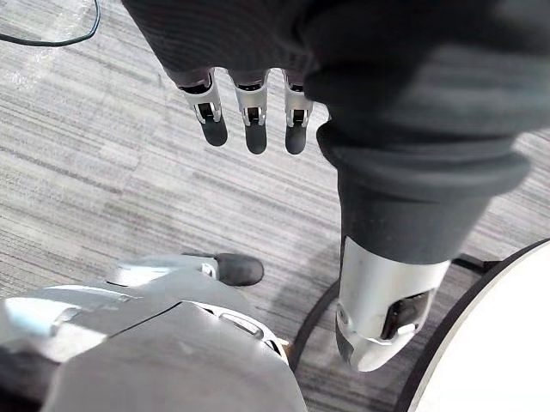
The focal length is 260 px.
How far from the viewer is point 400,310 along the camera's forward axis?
77 millimetres

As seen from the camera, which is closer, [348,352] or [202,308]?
[348,352]

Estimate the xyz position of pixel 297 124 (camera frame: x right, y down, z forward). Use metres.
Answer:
(0.011, -0.061, 0.177)

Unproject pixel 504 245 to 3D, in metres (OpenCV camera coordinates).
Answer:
(0.552, 0.078, 0.643)

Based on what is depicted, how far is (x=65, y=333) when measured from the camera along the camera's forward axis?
0.128 metres

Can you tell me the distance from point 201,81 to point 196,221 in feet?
1.566

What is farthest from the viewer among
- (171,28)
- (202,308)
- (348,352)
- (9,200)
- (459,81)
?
(9,200)

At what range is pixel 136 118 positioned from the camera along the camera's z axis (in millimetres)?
589

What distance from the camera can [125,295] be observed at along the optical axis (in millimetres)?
199

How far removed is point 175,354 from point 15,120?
72.0cm

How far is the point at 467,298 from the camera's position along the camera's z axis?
0.262 metres

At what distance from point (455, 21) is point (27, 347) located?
0.183m

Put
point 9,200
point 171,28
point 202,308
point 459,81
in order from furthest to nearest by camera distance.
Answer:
1. point 9,200
2. point 202,308
3. point 171,28
4. point 459,81

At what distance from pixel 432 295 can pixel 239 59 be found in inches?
3.75

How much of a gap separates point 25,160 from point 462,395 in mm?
824

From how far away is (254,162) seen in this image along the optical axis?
0.613m

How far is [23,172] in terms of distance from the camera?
0.540 meters

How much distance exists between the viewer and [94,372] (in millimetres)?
112

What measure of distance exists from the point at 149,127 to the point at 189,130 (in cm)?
8.6

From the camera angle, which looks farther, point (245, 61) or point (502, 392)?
point (502, 392)

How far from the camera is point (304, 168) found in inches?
24.77

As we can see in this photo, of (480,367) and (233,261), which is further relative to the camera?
(233,261)

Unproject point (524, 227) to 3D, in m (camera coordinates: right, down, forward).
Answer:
(0.616, 0.036, 0.659)
